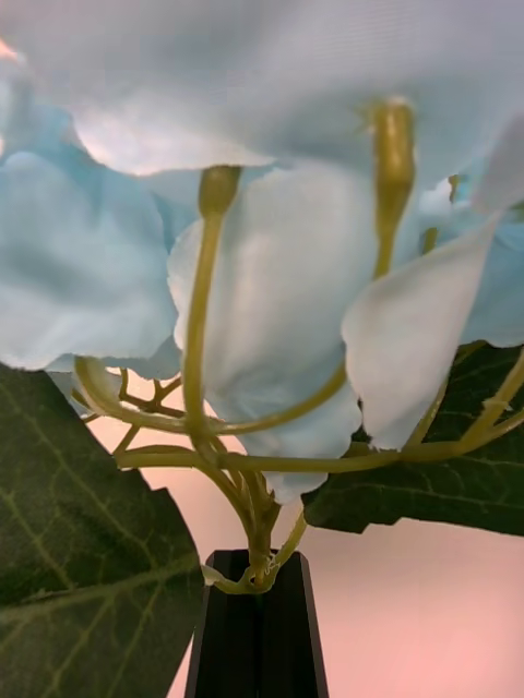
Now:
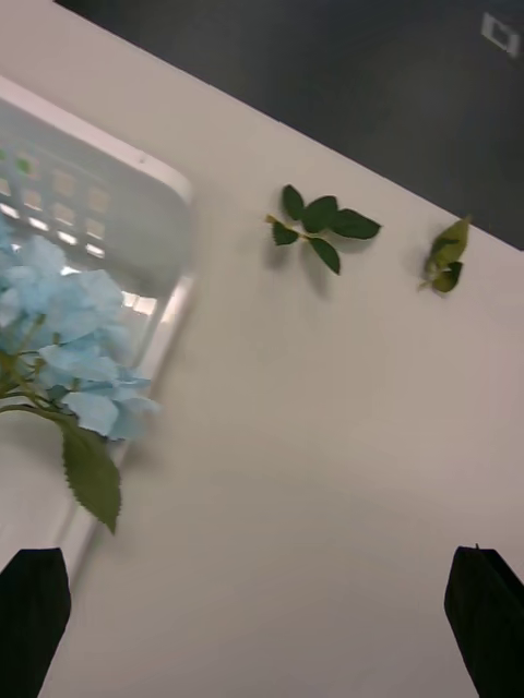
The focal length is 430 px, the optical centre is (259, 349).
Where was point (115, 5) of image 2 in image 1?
out of view
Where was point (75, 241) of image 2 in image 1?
out of view
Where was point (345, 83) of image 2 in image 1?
out of view
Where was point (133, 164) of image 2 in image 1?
out of view
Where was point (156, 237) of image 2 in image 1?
out of view
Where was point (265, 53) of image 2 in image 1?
out of view
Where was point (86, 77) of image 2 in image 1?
out of view
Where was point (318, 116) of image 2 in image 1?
out of view
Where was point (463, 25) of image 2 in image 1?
out of view
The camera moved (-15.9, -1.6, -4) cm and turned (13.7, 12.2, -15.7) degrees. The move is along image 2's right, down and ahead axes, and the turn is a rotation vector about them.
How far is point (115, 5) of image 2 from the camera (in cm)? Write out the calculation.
Same point in image 1: out of view, so can't triangulate
Depth: about 130.1 cm
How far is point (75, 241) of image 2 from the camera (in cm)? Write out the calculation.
Same point in image 1: out of view, so can't triangulate
Depth: about 35.4 cm
